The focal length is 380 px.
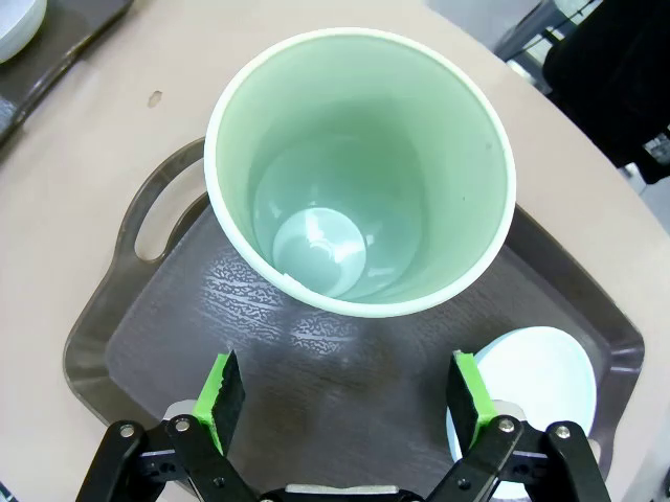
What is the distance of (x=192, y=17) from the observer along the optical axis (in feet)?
0.91

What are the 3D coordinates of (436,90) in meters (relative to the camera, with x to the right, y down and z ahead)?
(0.032, -0.056, 0.116)

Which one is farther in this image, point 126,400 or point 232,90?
point 126,400

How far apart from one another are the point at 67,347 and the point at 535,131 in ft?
1.34

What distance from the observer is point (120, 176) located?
0.25 metres

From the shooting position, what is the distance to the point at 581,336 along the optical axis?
27.6cm

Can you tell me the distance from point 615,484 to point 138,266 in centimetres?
46.8

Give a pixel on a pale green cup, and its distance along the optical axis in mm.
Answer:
(361, 168), 181 mm

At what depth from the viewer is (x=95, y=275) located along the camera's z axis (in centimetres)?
23.5

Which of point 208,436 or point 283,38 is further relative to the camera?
point 283,38

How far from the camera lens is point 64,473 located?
205 mm

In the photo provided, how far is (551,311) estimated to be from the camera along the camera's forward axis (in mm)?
275

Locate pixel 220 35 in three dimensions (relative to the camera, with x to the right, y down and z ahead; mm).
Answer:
(-103, -192, 277)

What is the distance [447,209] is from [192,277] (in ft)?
0.57

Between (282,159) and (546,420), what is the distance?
0.754ft

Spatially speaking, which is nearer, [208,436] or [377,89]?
[208,436]

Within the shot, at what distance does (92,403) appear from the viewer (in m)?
0.20

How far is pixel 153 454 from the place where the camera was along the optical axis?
3.28 inches
